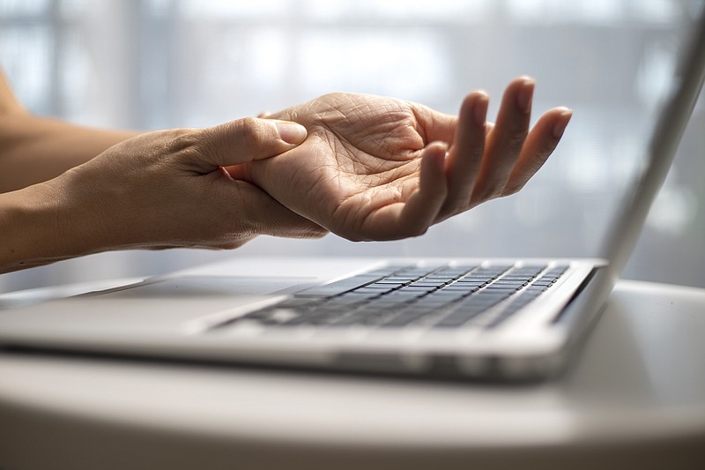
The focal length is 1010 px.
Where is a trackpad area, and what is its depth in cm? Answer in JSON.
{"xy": [208, 287], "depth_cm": 52.4}
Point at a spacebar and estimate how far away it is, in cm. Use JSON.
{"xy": [337, 287], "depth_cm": 50.2}
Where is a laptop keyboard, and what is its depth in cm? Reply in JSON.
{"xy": [416, 299], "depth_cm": 44.6}
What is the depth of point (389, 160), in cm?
60.5
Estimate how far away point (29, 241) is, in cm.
55.1
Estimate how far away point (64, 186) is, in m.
0.564
